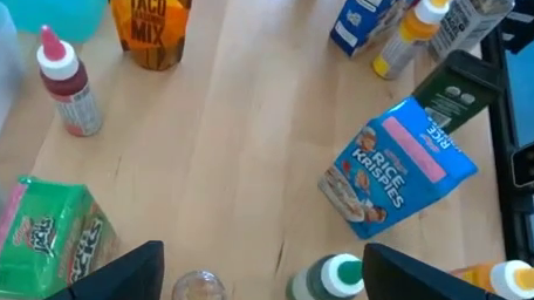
From the wrist camera's view, on which side of the gripper, right or left, could another object sit while sharing the red-capped bottle at x=61, y=65's side? Format: JSON

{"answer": "left"}

Would 'it's to the right of the green-lidded jar' be a correct hint for locating the red-capped bottle at x=61, y=65 in this photo? Format: JSON

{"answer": "no"}

After flipping this image so left swaps with right, is the brown taco-mix packet at x=149, y=0 on the right or left? Format: JSON

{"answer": "right"}

If a printer prints this photo starting from its top edge, which of the red-capped bottle at x=61, y=65 or the green-lidded jar gets printed first? Format: JSON

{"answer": "the red-capped bottle"}

Would a line sliding down from the top of the photo reach the brown taco-mix packet at x=149, y=0 before the red-capped bottle at x=61, y=65? Format: JSON

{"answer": "yes"}

Scanning the photo bottom row first and moving up, which gets encountered later, the green-lidded jar or the brown taco-mix packet at x=149, y=0? Format: JSON

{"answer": "the brown taco-mix packet"}

